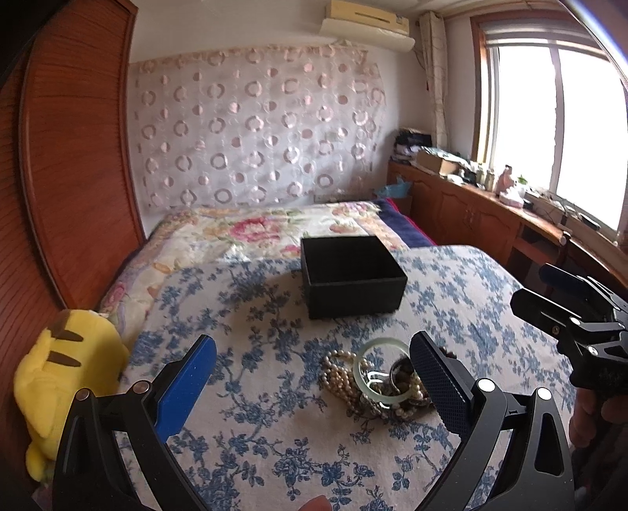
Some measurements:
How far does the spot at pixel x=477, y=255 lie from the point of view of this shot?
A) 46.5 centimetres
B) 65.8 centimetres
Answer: A
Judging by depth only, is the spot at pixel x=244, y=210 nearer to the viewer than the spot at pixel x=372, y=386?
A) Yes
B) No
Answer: B
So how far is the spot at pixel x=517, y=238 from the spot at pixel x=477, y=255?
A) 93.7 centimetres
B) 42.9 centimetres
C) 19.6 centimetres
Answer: A
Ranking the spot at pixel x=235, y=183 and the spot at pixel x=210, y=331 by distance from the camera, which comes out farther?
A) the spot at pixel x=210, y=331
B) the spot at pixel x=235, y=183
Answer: B
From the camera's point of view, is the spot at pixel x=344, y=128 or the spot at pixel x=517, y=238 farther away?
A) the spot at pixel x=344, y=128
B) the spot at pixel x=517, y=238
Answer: A
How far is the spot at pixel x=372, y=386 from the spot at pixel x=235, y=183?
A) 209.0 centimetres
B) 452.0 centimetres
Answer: A
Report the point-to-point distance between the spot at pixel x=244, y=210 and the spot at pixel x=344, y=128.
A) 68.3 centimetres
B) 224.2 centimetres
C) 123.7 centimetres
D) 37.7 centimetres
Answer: C
